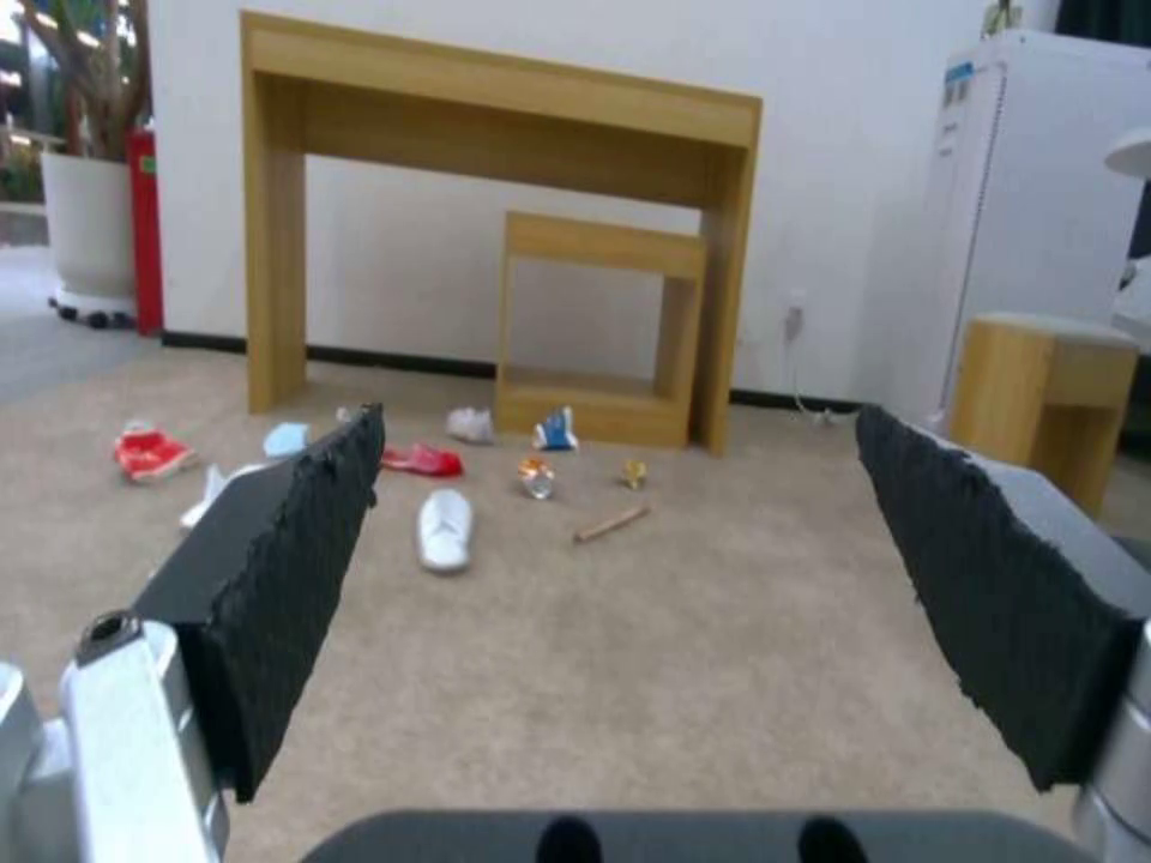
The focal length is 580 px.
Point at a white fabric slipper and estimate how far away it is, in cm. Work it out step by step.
Position in the image: (445, 513)
Edge pixels: (417, 530), (470, 530)
Apparent size = 470 - 417 = 53 px
Physical size ≈ 9.5 cm
Distance = focal length * physical size / apparent size = 580 * 9.5 / 53 = 104.0 cm
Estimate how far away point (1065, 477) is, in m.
1.62
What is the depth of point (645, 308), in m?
2.26
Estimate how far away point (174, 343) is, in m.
2.09
